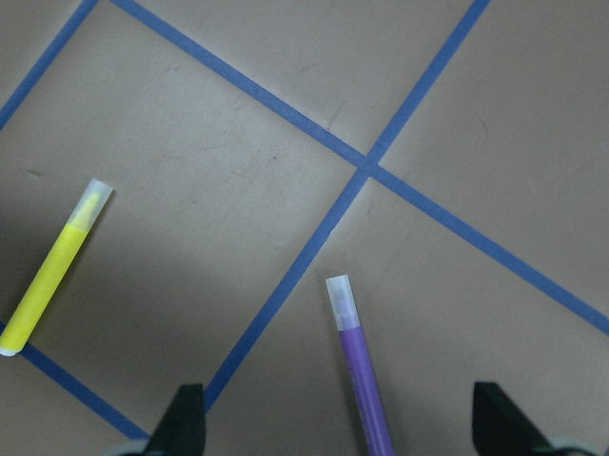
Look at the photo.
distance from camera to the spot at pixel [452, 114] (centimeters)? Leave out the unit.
30.9
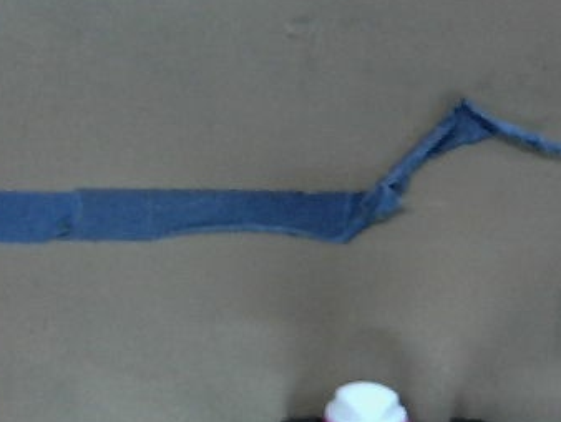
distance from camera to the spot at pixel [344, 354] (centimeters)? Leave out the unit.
15.2
